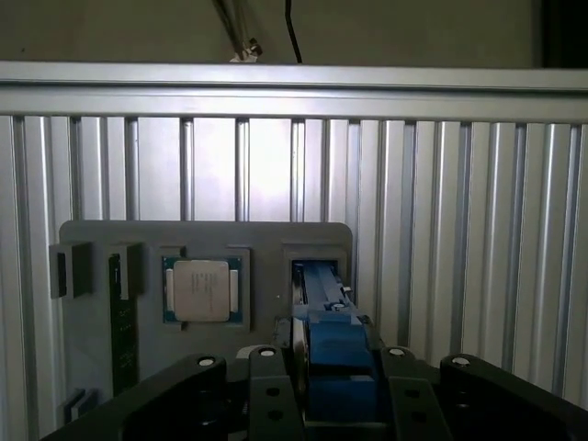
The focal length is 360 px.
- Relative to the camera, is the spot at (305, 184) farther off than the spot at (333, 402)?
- yes
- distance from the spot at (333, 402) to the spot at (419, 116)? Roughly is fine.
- about 21 cm
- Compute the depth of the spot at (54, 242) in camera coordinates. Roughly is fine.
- about 26 cm
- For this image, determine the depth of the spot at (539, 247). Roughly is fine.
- about 27 cm
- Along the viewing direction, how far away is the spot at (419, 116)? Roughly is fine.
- about 26 cm
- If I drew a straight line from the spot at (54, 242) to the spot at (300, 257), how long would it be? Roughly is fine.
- about 18 cm
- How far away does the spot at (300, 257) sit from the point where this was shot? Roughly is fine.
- about 23 cm
